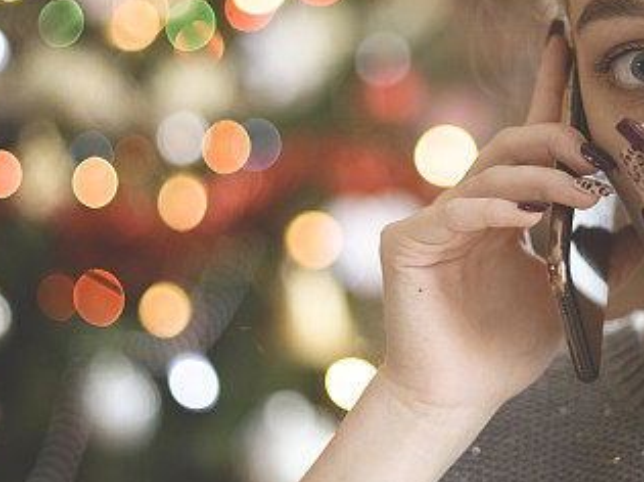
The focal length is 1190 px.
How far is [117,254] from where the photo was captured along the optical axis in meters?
2.10

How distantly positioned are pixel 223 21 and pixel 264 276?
450 mm

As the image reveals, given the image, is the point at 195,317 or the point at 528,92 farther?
the point at 195,317

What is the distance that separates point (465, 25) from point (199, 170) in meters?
1.01

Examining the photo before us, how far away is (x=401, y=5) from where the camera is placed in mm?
2211

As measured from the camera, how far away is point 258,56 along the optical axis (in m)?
2.09

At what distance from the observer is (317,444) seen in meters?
2.11

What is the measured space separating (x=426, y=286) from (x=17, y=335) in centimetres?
132

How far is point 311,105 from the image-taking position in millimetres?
2123

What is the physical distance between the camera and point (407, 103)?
86.7 inches

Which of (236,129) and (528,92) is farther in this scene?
(236,129)

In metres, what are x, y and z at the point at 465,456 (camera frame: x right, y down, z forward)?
(0.14, 0.21, 1.14)

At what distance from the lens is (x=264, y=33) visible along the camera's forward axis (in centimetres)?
208

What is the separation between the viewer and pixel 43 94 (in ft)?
6.69

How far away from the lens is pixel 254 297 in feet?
6.91

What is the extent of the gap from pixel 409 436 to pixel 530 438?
0.19m

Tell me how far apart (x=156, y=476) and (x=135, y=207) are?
0.48m

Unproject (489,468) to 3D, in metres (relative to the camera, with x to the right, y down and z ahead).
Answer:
(0.16, 0.21, 1.12)

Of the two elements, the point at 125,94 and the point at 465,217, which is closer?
the point at 465,217

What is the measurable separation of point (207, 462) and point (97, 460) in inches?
7.6

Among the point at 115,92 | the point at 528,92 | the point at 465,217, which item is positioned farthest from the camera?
the point at 115,92

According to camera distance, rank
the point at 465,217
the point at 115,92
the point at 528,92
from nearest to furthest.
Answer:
the point at 465,217
the point at 528,92
the point at 115,92

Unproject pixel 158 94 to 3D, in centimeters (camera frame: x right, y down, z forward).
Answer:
(-27, -25, 205)
